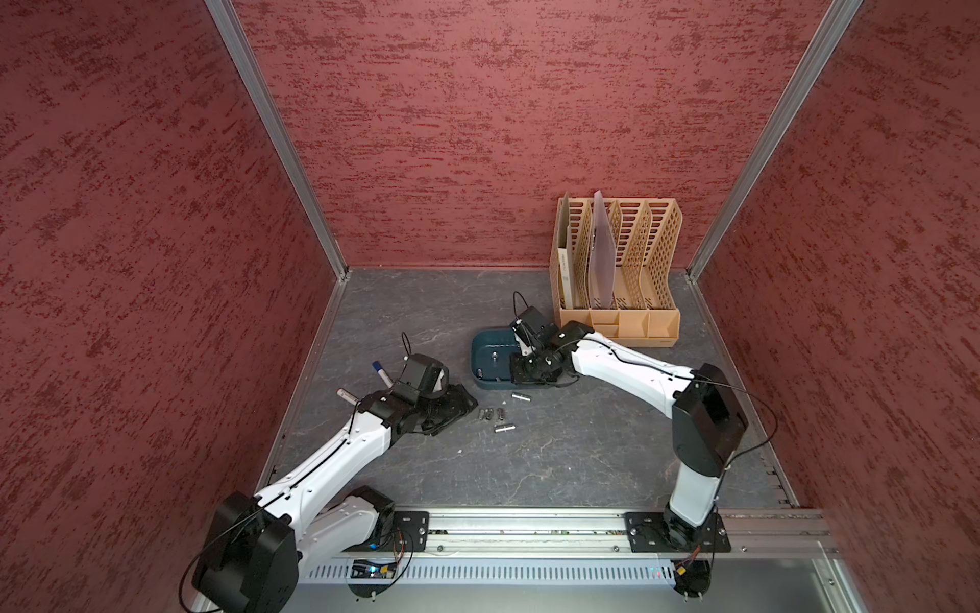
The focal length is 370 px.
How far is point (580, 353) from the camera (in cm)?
59.9
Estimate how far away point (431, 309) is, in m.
1.130
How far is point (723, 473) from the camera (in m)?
0.477
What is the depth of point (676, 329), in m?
1.014
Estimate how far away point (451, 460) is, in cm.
85.0
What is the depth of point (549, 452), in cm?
86.1
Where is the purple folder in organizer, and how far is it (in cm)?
(601, 297), 115.3 cm
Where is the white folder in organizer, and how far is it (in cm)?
(563, 261), 88.5 cm
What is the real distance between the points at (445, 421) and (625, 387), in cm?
36.0
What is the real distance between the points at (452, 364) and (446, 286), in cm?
28.6
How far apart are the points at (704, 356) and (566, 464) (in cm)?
51.1
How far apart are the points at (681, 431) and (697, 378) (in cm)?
7.5
